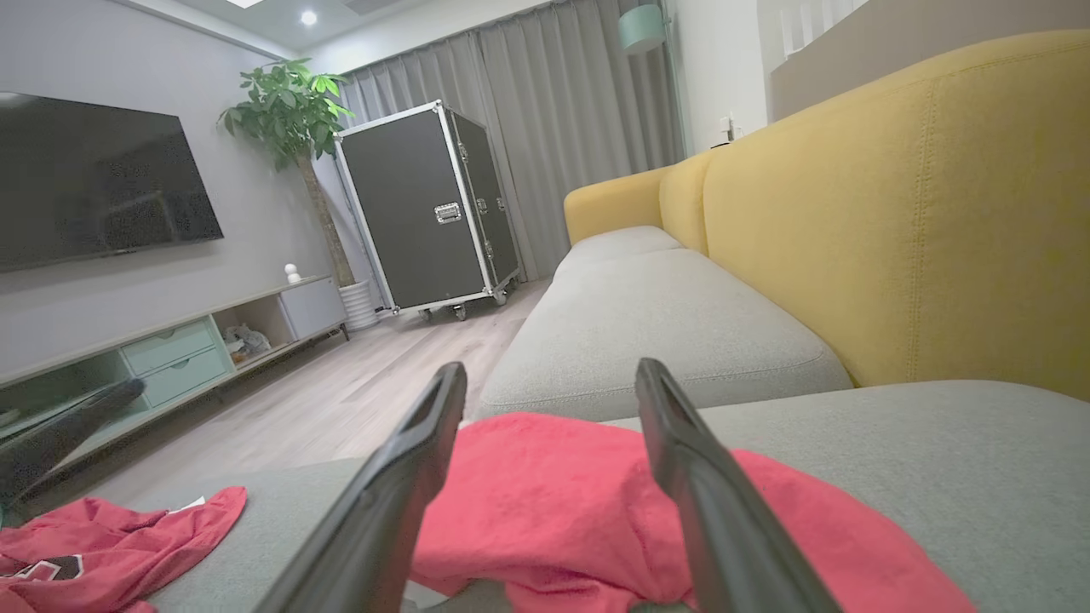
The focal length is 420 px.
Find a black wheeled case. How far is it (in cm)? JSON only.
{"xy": [418, 169], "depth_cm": 252.3}
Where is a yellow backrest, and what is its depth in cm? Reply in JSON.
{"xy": [898, 203], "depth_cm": 46.9}
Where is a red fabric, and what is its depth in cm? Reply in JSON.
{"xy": [550, 518], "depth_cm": 22.6}
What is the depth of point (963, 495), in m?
0.253
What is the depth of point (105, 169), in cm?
189.9
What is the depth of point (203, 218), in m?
2.368
